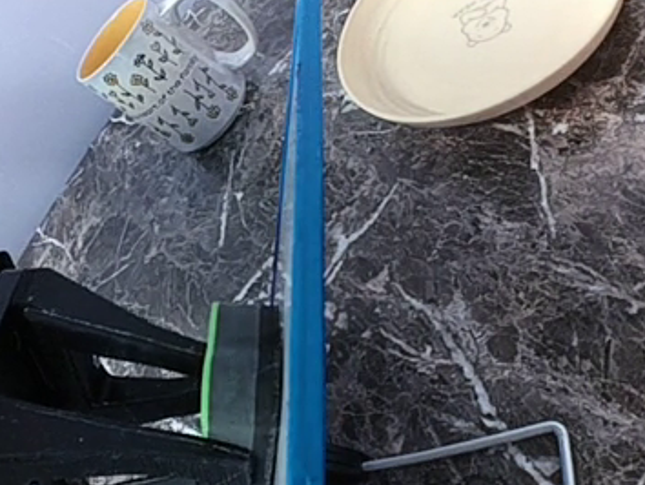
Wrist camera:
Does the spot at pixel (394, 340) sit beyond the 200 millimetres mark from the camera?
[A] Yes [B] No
[A]
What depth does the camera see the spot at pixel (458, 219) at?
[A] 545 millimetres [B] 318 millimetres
[B]
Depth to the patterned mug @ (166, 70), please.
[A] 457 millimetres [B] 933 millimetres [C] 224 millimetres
[A]
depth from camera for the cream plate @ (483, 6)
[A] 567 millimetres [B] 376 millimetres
[B]
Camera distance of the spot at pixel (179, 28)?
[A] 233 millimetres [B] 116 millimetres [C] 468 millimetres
[C]
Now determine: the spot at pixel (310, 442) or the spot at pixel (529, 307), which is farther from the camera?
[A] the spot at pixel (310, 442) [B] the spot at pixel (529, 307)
[B]
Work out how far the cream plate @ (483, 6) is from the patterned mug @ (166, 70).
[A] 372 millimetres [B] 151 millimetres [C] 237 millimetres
[C]
